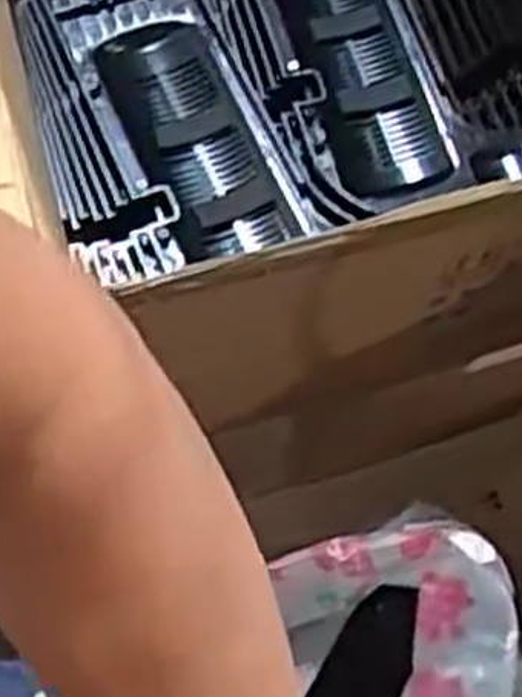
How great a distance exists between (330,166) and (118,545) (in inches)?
22.09

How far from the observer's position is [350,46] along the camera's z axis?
912 mm

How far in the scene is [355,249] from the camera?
0.63 metres

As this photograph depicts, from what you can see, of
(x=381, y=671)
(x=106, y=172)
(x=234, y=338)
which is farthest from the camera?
(x=106, y=172)

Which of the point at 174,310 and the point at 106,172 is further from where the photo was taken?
the point at 106,172

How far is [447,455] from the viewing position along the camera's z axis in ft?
3.14

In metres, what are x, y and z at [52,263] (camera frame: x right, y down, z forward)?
(-0.059, -0.024, 0.332)

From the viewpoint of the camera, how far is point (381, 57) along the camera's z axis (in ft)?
2.97

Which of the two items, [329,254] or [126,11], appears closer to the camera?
[329,254]

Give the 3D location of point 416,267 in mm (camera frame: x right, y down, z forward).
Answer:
(90, -47, 681)

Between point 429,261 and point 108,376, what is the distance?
0.38 m

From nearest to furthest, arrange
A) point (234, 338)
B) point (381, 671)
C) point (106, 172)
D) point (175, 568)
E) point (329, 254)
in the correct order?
1. point (175, 568)
2. point (329, 254)
3. point (234, 338)
4. point (381, 671)
5. point (106, 172)

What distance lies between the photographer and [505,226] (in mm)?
663

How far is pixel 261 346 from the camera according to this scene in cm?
71.9

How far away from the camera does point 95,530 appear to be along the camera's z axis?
32.9 centimetres

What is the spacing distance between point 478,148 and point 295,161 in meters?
0.14

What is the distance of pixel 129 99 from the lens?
88.8 centimetres

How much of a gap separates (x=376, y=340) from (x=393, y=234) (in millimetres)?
163

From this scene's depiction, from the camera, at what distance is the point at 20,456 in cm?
31.0

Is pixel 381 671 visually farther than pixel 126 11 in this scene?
No

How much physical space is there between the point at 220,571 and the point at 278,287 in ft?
0.99

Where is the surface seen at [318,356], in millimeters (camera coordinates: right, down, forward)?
(37, 5, 763)

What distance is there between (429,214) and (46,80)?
41.3 cm
